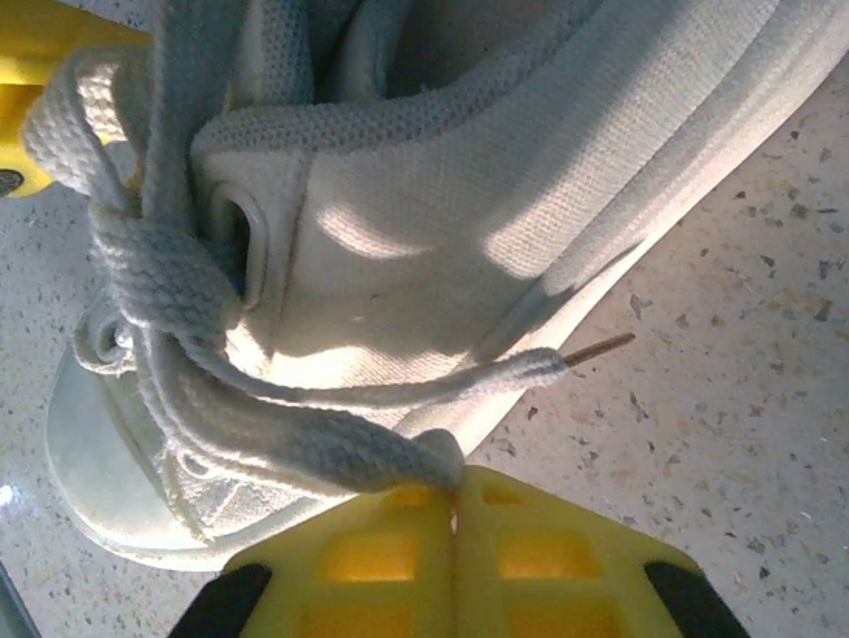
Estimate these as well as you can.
Input: How wide is the knot at pixel (169, 286) where the fingers would close on it (metres)?
Output: Around 0.019 meters.
Input: Could you tell me how far apart the knot at pixel (169, 286) and the shoe at pixel (416, 119) really are (metres)?
Output: Around 0.040 meters.
